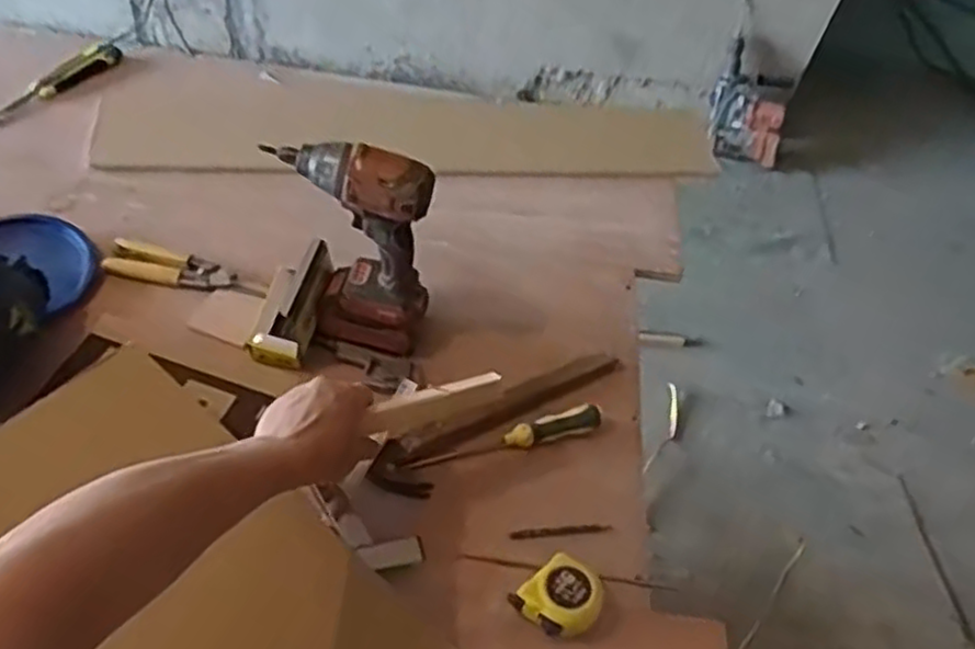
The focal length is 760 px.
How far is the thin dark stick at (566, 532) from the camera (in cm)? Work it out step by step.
Opposite edges: (508, 536), (611, 526)
Physical size parallel to the image plane ~ 10.7 cm
Apparent size = sqrt((611 - 508)**2 + (536 - 526)**2) = 103 px
Depth = focal length * physical size / apparent size = 760 * 10.7 / 103 = 79.0 cm
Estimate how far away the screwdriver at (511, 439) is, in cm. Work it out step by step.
Opposite edges: (411, 467), (602, 411)
Physical size parallel to the image plane ~ 21.6 cm
Apparent size = sqrt((602 - 411)**2 + (467 - 411)**2) = 199 px
Depth = focal length * physical size / apparent size = 760 * 21.6 / 199 = 82.5 cm
